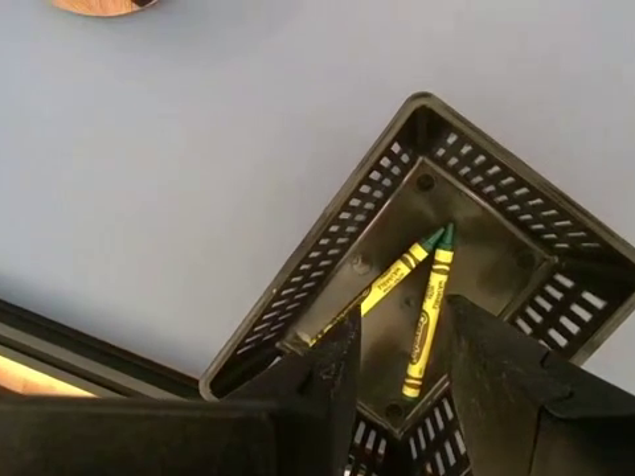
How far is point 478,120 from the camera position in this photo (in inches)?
8.16

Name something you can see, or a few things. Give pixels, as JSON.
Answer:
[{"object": "black basket", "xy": [320, 286]}]

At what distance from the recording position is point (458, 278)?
0.217 metres

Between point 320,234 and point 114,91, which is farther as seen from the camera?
point 114,91

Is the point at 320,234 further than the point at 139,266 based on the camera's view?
No

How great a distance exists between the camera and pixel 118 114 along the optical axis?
0.246 metres

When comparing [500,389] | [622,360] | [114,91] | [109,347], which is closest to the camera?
[500,389]

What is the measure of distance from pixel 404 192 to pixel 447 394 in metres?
0.110

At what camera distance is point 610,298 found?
0.156 meters

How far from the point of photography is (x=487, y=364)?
71 millimetres

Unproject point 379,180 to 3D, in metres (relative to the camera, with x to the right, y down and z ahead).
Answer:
(0.027, -0.025, 0.187)

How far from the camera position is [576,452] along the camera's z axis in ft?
0.154

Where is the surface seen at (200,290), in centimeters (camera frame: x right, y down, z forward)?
(-6.6, 3.0, 25.0)

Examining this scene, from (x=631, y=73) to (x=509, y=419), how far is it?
0.203 metres

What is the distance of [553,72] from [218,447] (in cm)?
22.4

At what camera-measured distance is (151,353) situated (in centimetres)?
26.2

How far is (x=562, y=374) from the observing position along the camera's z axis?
0.202 feet

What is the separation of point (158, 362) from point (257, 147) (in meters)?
0.141
